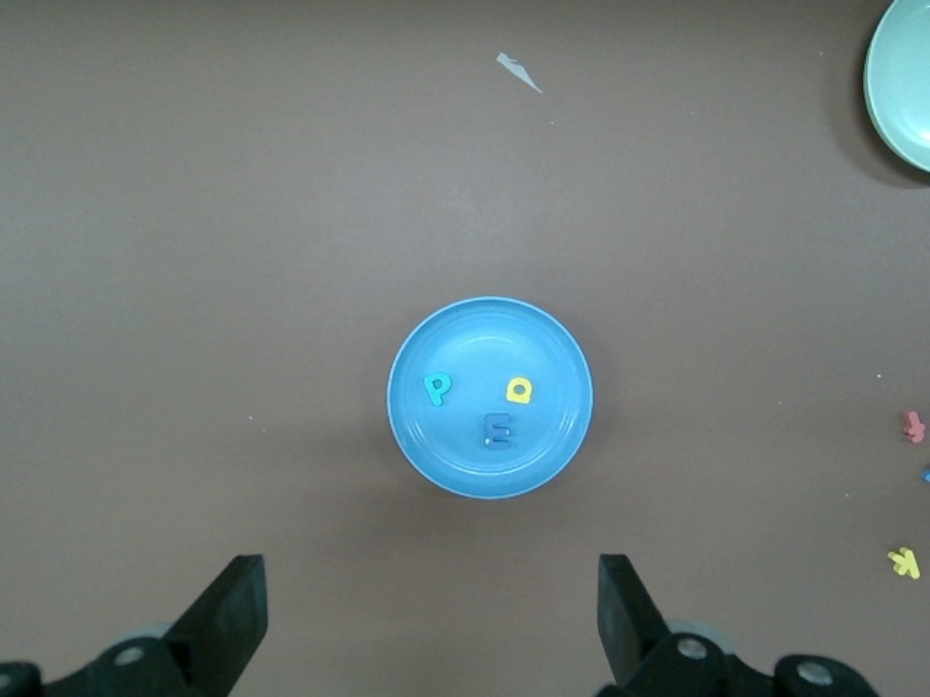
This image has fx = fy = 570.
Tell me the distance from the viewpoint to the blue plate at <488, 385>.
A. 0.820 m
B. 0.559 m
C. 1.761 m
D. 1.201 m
B

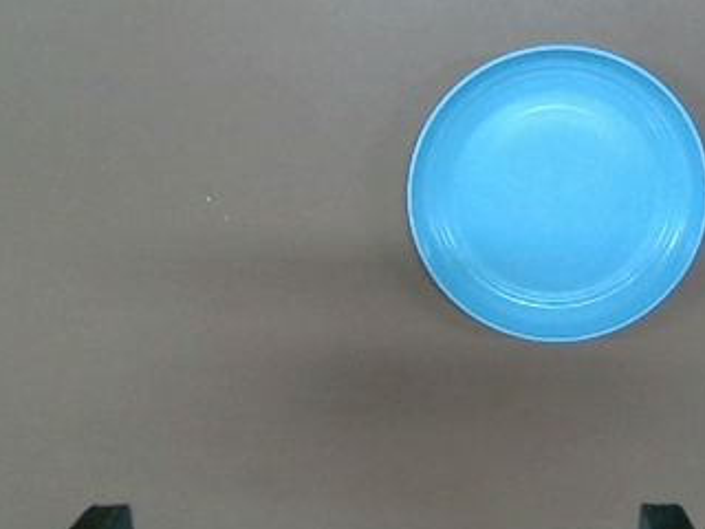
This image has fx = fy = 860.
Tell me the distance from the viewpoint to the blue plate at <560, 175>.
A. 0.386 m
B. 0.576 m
B

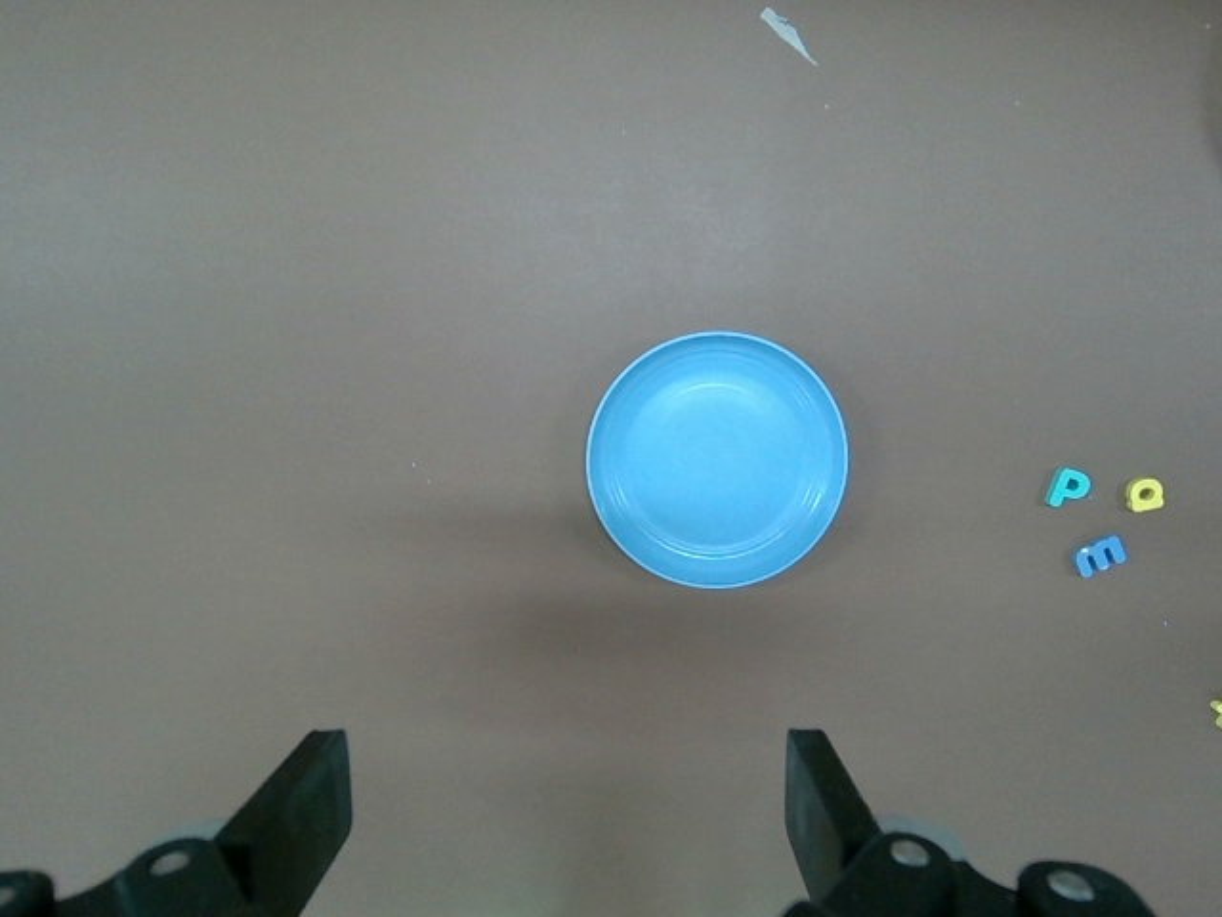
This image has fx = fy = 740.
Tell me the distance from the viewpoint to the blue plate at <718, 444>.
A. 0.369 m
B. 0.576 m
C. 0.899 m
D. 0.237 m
B

